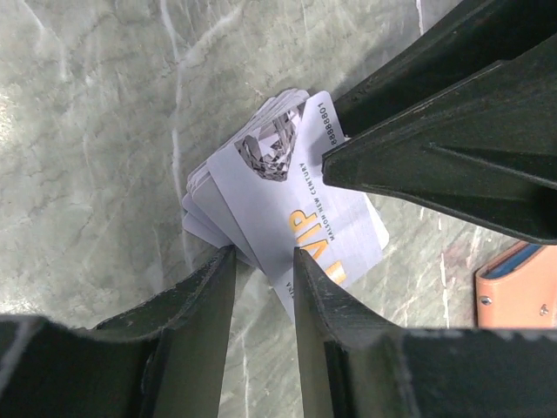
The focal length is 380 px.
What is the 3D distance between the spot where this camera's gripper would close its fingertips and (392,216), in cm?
7.9

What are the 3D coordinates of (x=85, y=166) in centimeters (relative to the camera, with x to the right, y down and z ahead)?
(-6.2, -1.4, 12.0)

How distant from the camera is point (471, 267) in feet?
0.786

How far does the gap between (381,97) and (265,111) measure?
43mm

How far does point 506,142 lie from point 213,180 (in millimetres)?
95

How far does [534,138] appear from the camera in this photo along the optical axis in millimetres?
108

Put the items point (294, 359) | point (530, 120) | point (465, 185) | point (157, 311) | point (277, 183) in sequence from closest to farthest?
point (157, 311), point (530, 120), point (465, 185), point (277, 183), point (294, 359)

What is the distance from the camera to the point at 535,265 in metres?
0.243

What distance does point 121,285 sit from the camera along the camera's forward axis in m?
0.136

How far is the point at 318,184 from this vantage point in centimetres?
15.4

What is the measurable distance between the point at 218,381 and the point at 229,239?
0.184 feet

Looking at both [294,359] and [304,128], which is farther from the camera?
[294,359]

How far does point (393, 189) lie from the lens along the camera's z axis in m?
0.132

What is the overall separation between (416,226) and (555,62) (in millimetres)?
123

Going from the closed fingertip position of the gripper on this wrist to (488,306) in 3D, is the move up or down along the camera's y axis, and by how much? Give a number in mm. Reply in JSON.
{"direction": "down", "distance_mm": 45}

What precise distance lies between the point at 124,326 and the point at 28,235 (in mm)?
70

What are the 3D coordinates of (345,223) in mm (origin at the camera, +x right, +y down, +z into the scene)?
(29, 6, 164)

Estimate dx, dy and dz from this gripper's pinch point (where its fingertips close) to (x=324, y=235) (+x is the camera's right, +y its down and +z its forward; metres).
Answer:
(0.025, -0.007, 0.013)

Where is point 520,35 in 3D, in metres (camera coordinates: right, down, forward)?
(0.076, -0.055, 0.117)

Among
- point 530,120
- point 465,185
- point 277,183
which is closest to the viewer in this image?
point 530,120

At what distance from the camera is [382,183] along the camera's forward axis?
131 mm

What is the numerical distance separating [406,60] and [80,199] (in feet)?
0.390

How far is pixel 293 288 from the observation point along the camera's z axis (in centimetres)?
15.6

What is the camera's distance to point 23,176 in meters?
0.113

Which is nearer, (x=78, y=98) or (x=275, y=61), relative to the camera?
(x=78, y=98)

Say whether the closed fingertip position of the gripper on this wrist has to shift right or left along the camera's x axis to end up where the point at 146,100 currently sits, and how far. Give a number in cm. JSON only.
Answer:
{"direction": "left", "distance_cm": 3.8}

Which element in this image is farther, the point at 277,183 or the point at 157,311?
the point at 277,183
